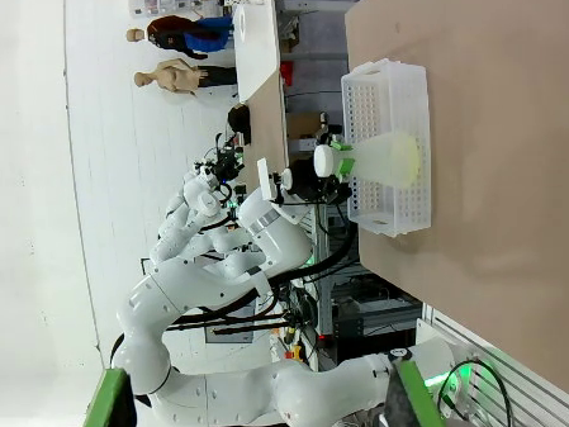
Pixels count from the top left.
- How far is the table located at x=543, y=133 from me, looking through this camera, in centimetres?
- approx. 47.5 cm
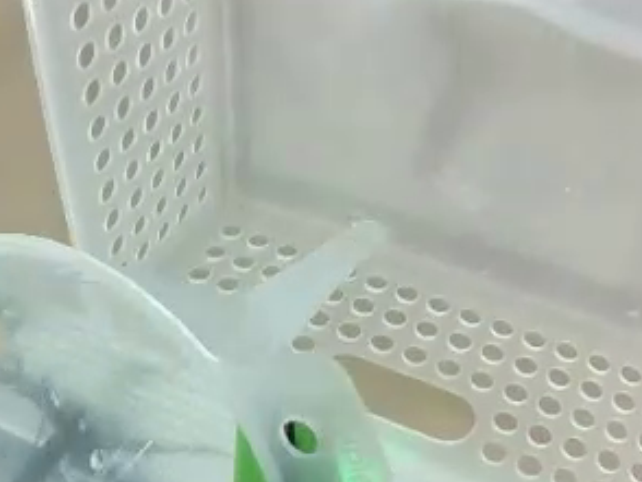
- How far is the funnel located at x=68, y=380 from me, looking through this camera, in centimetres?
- approx. 17.3 cm
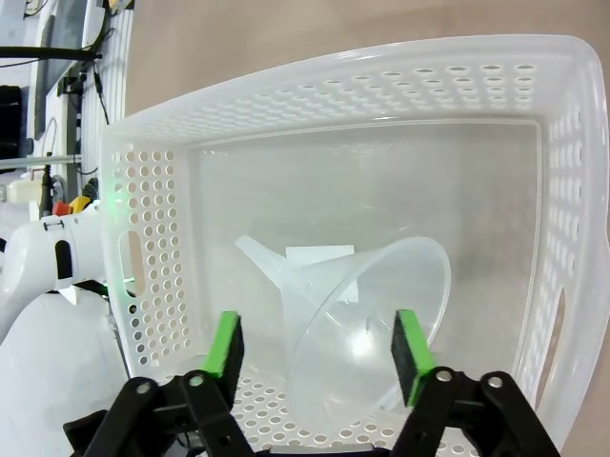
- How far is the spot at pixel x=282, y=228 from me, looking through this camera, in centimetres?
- approx. 23.2 cm
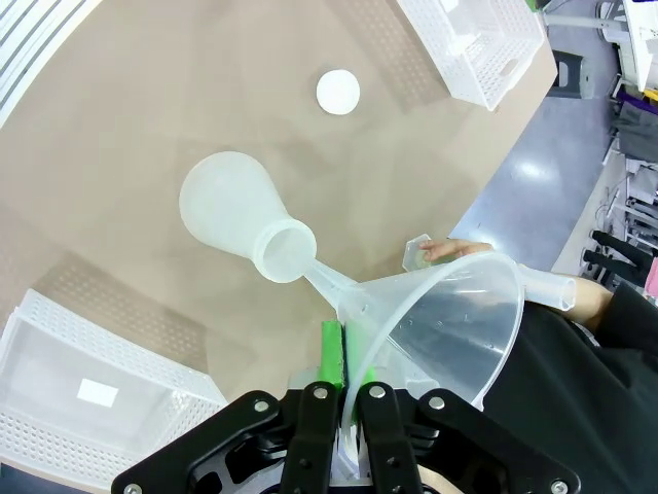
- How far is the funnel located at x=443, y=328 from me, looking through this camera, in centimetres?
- approx. 16.2 cm
